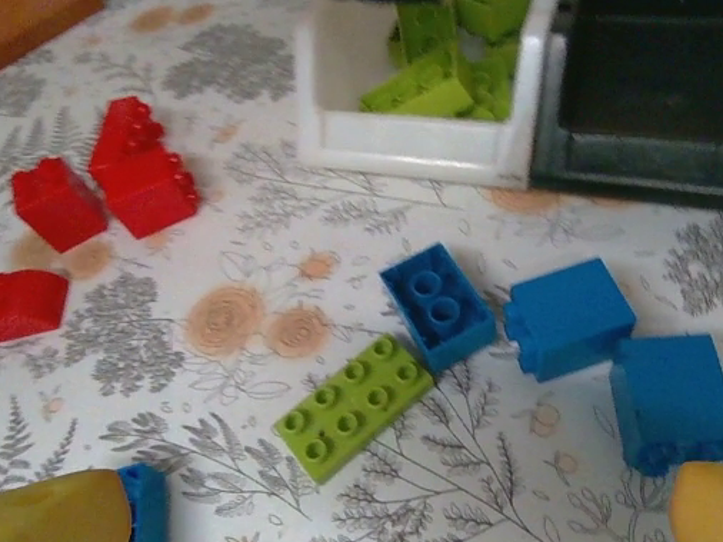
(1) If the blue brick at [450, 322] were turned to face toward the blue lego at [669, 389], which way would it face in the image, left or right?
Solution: right
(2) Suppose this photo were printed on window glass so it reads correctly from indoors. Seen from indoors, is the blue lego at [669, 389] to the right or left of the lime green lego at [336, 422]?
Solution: right
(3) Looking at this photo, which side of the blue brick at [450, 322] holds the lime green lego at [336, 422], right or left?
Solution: left
